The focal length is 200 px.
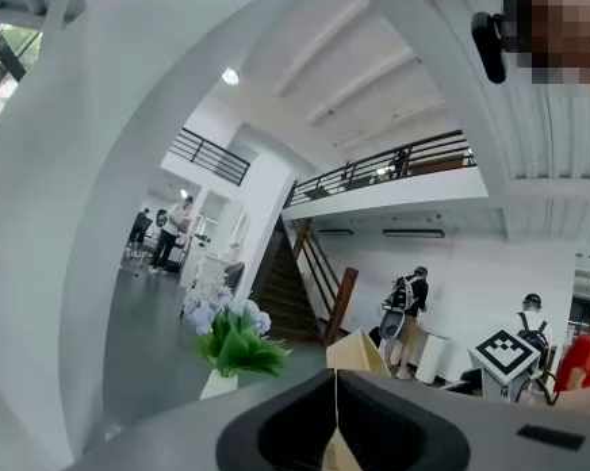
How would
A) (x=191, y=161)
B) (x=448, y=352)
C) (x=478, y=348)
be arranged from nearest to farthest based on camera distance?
(x=478, y=348) → (x=448, y=352) → (x=191, y=161)

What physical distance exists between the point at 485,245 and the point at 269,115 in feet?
19.752

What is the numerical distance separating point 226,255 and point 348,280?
180.0cm

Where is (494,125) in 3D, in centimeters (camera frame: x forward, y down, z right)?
(111.7, -99.6, 153.6)

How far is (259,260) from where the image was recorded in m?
2.340

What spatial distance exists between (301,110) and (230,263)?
5.269 meters

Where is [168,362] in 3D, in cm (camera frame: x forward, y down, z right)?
(135.3, 94.1, -104.9)

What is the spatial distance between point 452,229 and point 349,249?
224.8 centimetres

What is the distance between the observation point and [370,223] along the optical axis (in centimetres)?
413.4

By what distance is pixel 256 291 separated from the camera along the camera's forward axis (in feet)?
7.556

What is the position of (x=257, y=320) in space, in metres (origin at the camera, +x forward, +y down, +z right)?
(0.366, 0.156, -0.074)

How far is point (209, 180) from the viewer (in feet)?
16.915

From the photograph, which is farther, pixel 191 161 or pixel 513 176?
pixel 191 161

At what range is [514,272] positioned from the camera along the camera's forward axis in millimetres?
1803

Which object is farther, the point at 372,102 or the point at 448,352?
the point at 372,102

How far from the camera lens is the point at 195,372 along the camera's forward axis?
1359mm

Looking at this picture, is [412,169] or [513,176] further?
[412,169]

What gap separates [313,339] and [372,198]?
243.8 centimetres

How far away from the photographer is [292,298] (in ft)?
10.924

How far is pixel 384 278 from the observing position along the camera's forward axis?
3502 millimetres

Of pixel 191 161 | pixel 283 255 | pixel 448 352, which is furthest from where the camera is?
pixel 191 161

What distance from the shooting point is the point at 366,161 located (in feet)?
13.382

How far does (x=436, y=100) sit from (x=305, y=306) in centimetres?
493.9
